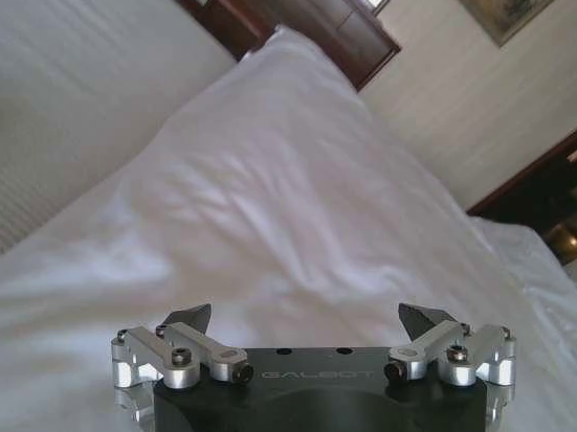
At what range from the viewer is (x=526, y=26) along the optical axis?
302.3cm

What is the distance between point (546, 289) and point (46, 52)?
1451 millimetres

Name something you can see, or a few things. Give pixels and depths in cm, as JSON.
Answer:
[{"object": "white duvet", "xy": [262, 202], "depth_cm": 39.0}]

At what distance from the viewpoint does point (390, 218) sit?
2.142 ft

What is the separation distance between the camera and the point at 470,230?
1239 mm

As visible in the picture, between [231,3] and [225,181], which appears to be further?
[231,3]

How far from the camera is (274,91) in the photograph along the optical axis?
73.8 centimetres

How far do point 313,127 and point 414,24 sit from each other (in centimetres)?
280.1

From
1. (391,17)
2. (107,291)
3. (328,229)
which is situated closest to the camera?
(107,291)

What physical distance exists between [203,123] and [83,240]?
0.277 metres

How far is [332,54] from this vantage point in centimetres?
278.5

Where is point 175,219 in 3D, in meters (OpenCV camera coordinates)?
(-0.081, 0.002, 0.297)

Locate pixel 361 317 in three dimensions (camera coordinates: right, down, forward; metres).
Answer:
(0.068, 0.095, 0.385)

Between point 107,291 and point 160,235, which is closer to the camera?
point 107,291

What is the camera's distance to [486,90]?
324.9cm

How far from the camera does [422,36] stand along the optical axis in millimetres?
3108

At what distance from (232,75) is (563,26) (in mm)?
3145

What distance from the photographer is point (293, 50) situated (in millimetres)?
1180
